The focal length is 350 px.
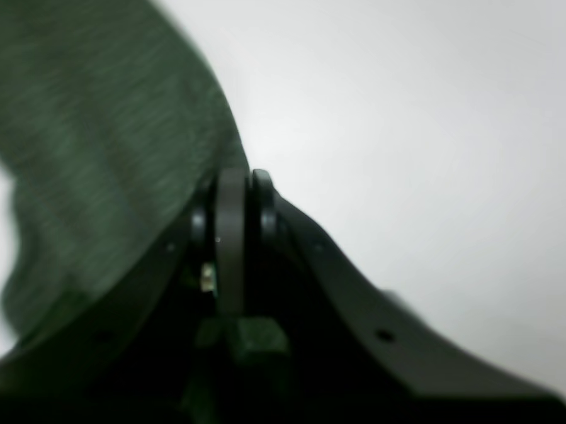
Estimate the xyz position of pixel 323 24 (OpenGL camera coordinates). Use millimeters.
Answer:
(17, 80, -149)

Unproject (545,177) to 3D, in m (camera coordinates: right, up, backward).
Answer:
(0.101, 0.013, -0.138)

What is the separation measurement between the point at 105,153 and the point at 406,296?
13.5 cm

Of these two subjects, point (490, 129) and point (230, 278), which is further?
point (490, 129)

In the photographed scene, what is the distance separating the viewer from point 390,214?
13.9 centimetres

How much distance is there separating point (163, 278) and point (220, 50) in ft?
0.38

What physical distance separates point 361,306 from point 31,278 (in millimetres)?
143

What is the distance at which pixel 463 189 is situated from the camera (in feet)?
0.46

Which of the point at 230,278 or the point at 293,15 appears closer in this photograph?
the point at 230,278

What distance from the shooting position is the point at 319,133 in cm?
14.4

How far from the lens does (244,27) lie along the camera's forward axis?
0.493ft

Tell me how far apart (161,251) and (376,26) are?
12.9 cm

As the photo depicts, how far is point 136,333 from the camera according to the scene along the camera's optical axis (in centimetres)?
5.7

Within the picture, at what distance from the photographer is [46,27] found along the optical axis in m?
0.14

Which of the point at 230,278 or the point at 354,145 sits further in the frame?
the point at 354,145

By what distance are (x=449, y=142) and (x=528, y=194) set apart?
0.115ft

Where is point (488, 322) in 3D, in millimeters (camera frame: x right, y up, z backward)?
(76, -41, -133)

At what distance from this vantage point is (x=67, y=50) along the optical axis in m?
0.14

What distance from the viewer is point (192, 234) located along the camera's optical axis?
89 mm

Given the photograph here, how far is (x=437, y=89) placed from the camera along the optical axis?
5.65 inches

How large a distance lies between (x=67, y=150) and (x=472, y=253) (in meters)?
0.17
